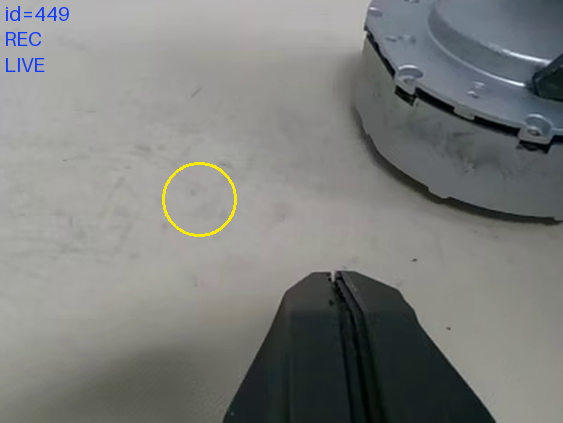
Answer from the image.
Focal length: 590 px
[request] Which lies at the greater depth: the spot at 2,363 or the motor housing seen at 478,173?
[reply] motor housing seen at 478,173
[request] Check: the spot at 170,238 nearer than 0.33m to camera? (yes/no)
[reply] yes
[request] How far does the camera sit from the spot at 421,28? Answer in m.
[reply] 0.169
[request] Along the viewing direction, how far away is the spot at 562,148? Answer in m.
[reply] 0.142
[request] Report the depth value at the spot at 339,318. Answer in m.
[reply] 0.076
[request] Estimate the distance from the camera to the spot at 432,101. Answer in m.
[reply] 0.150
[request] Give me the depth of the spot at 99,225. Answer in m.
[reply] 0.152
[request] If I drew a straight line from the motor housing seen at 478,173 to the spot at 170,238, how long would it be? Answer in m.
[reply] 0.082
